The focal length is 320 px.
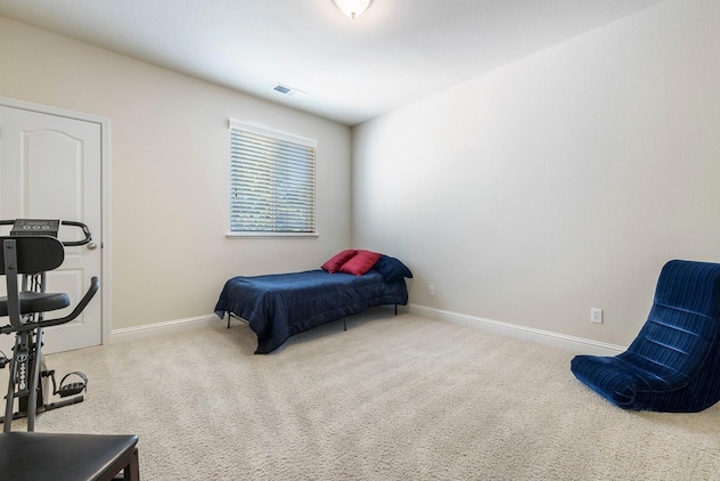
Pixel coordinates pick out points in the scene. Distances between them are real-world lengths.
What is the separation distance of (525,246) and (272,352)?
99.2 inches

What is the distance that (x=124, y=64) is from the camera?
9.74ft

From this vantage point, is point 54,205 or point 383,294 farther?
point 383,294

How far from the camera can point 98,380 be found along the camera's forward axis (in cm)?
221

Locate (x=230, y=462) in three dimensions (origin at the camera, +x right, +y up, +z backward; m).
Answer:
(-0.57, -0.98, -1.42)

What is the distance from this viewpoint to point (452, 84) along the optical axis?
3552 mm

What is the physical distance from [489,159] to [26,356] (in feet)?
12.2

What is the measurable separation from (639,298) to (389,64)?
2.89 metres

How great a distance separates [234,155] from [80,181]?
1.41 meters

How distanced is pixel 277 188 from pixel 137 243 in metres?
1.64

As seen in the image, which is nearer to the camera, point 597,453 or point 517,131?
point 597,453

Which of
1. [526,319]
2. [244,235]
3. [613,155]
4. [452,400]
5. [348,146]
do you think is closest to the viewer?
[452,400]

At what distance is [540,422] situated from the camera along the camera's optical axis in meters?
1.73

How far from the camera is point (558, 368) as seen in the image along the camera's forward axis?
243 centimetres

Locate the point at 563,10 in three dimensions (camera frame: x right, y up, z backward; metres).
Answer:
(1.50, 1.69, -2.38)

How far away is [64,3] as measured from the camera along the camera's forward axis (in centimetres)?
231

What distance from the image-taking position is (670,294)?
210 centimetres

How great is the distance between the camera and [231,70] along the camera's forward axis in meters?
3.20

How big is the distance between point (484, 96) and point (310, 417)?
3.31 m

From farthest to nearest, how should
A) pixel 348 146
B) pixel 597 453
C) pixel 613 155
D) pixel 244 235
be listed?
pixel 348 146 > pixel 244 235 > pixel 613 155 > pixel 597 453

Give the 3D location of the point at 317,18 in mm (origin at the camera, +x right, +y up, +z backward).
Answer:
(-326, 1689, -2460)

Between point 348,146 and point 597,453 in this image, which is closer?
point 597,453

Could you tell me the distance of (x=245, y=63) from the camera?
307 cm
